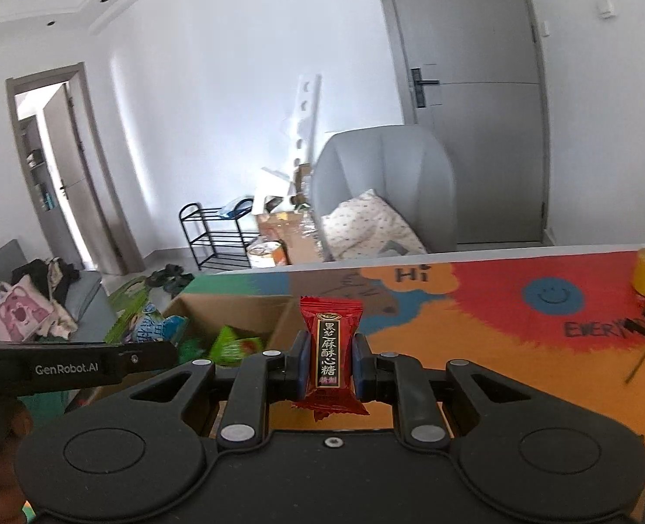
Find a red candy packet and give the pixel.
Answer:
(330, 358)

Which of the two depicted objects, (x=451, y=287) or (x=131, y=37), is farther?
(x=131, y=37)

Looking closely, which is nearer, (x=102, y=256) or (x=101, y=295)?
(x=101, y=295)

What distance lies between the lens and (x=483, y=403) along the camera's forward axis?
2.47 inches

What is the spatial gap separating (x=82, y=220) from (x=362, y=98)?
9.333 ft

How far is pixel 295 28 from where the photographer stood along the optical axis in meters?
1.60

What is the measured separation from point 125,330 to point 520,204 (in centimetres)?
210.7

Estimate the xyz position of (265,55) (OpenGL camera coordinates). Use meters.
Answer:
(-0.366, 1.296, -1.731)

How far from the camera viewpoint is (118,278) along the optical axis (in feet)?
8.84

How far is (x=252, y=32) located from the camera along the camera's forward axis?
5.482ft

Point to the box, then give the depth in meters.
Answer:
(237, 307), 0.347 meters

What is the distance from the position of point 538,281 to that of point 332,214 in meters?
0.68

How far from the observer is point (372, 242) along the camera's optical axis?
3.294 feet

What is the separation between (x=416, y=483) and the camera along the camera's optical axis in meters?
0.04

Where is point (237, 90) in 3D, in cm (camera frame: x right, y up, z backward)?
(-56.9, 113.3, -189.2)

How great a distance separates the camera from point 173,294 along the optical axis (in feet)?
6.90

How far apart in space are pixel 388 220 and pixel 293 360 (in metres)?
0.94

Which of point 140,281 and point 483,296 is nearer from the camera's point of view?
point 483,296

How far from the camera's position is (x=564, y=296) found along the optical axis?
0.36 metres
